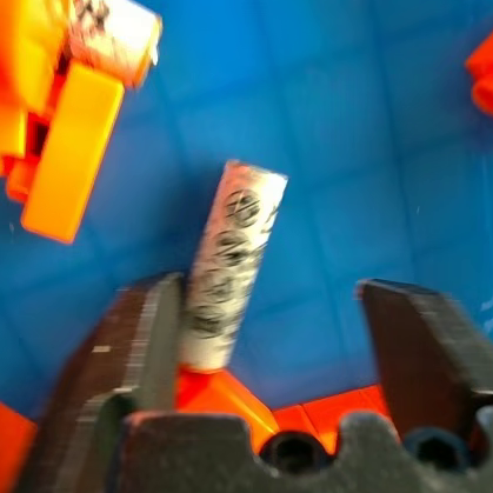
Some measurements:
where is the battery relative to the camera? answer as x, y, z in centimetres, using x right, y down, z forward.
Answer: (0.2, -1.8, 9.6)
